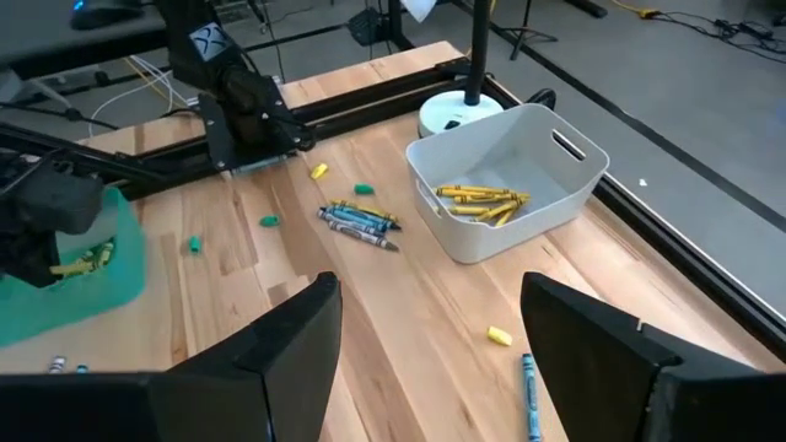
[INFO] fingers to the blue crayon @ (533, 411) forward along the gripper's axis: 16 cm.
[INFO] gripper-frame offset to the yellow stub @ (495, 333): 8 cm right; 18 cm down; 22 cm forward.
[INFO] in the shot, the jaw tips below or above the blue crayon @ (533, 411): Above.
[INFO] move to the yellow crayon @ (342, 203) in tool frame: 9 cm left; 10 cm down; 38 cm forward.
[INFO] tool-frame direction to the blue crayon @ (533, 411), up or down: Down.
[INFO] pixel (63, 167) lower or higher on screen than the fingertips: Higher.
